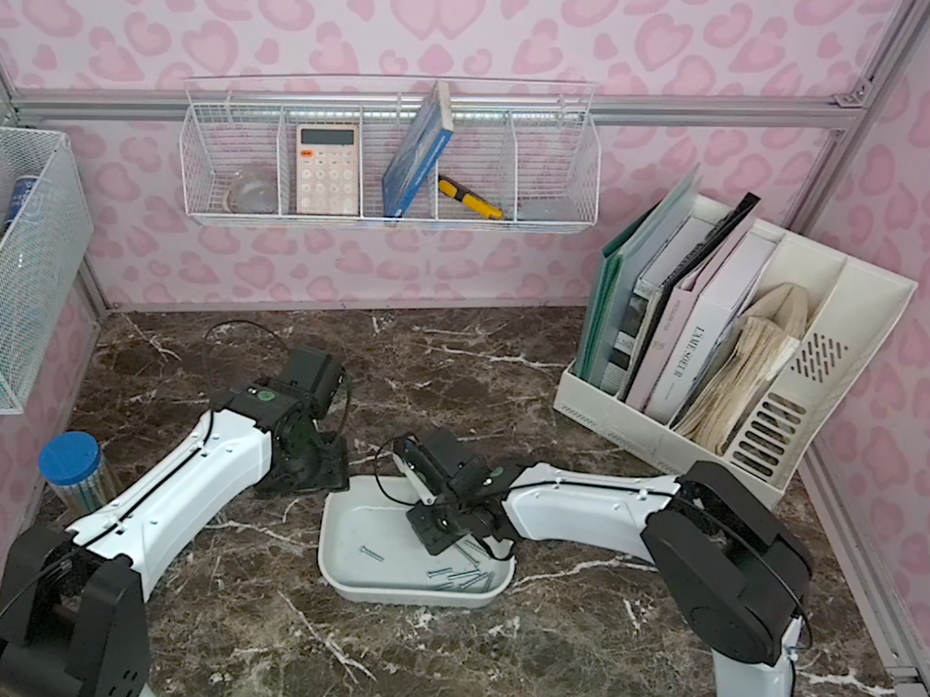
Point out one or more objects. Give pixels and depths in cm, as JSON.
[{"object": "blue lid clear jar", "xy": [69, 461], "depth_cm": 79.4}, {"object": "beige paper bundle", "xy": [767, 338], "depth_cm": 88.2}, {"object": "blue book", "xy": [433, 126], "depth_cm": 88.3}, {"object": "clear tape roll", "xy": [246, 197], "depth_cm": 95.6}, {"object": "white pink calculator", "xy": [327, 155], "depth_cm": 97.1}, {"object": "green folder", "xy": [622, 262], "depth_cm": 84.7}]
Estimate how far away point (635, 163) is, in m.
1.06
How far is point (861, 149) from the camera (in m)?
1.00
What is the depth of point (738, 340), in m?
0.89
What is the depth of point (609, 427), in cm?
103.2
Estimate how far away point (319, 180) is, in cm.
97.2
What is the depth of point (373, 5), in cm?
89.3
